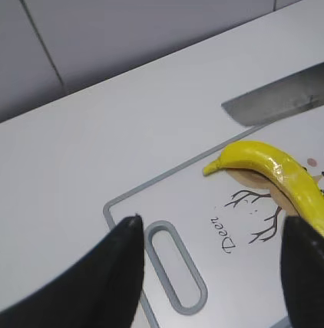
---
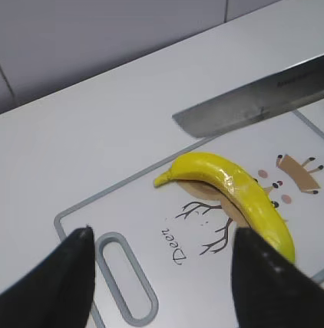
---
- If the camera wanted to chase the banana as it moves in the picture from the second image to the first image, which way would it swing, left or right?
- Right
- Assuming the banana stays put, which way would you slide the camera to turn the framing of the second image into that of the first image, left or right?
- Left
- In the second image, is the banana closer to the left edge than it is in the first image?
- Yes
